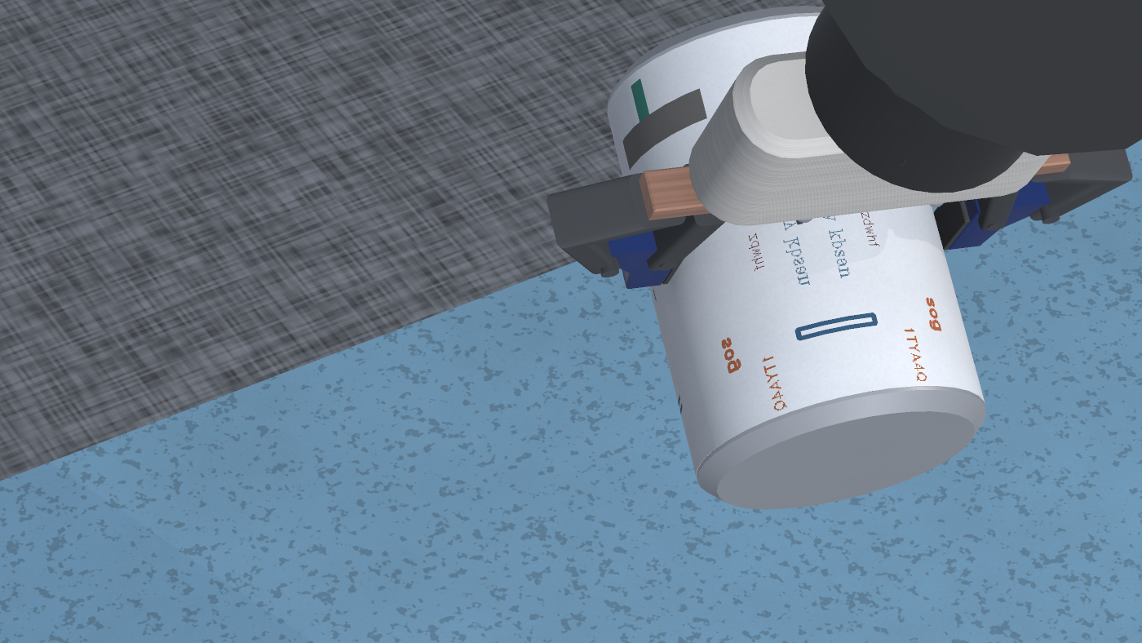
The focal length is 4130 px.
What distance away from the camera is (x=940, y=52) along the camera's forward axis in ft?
2.74

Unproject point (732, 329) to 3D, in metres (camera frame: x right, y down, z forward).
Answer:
(0.039, 0.002, 1.007)

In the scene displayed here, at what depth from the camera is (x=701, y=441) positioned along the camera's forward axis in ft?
3.33

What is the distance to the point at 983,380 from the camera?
1.21 meters

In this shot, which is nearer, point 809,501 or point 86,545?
point 809,501

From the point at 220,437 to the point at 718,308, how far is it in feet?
0.74

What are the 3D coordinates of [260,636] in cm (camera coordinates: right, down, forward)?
(-8.5, 8.6, 112.6)

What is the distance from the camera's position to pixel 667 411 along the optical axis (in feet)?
3.92

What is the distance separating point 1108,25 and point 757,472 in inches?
9.22

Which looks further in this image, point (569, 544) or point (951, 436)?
point (569, 544)

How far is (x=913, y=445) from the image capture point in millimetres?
1026

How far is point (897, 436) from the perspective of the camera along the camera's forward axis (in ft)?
3.33

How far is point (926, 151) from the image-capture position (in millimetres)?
920

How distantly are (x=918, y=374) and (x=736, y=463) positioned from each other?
50 millimetres

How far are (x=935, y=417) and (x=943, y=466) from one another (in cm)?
17.6

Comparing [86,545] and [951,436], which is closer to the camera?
[951,436]

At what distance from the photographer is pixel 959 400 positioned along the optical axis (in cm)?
100.8
